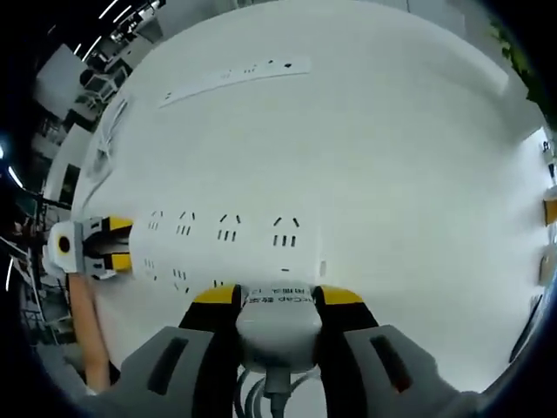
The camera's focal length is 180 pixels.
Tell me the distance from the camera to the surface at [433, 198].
0.137 m
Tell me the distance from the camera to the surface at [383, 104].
0.170 m
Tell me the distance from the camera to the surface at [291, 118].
0.188 m
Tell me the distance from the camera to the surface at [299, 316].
0.074 m
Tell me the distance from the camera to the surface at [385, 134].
0.162 m
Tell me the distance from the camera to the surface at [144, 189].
0.215 m
